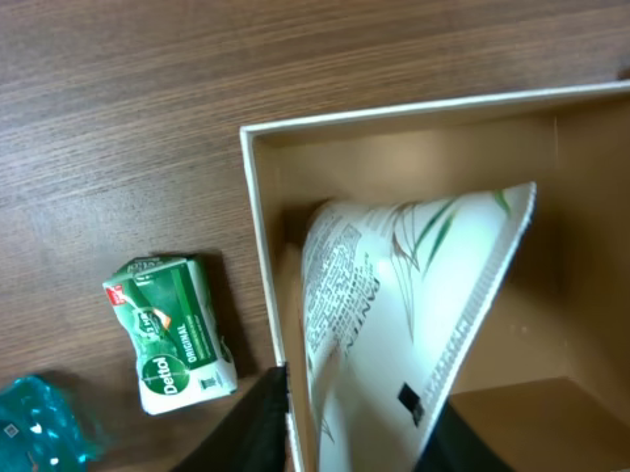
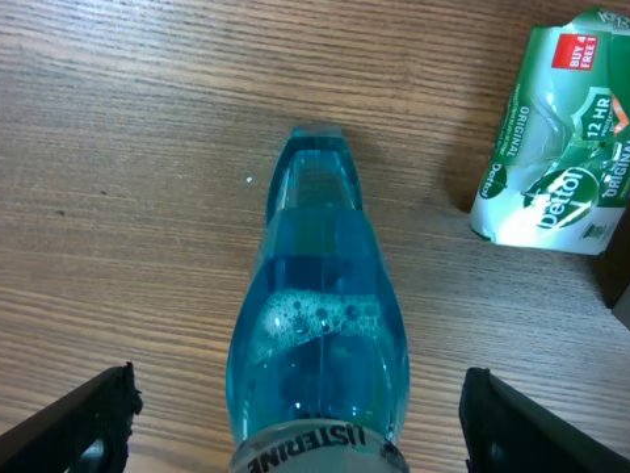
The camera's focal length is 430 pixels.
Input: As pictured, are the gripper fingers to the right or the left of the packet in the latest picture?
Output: left
